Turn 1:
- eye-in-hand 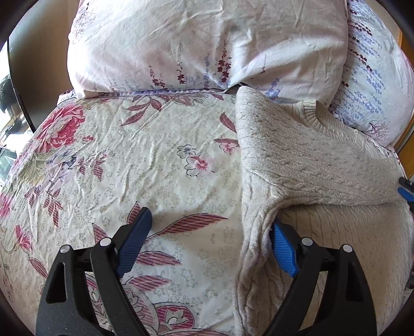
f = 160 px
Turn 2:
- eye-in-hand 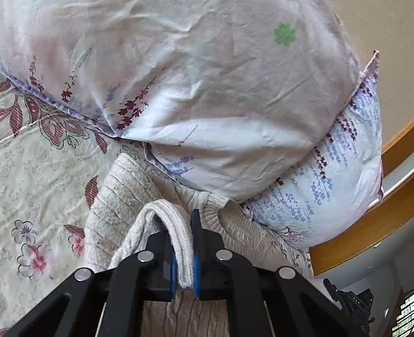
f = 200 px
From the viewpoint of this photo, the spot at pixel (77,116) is 17.0 centimetres away.
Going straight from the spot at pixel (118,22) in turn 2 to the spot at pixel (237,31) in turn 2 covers 8.9 centimetres.
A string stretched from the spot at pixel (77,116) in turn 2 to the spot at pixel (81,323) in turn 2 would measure 18.8 centimetres.
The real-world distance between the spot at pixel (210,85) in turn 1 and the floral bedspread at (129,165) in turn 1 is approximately 16.9 centimetres.
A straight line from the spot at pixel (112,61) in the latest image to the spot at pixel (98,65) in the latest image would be 1.2 centimetres long.
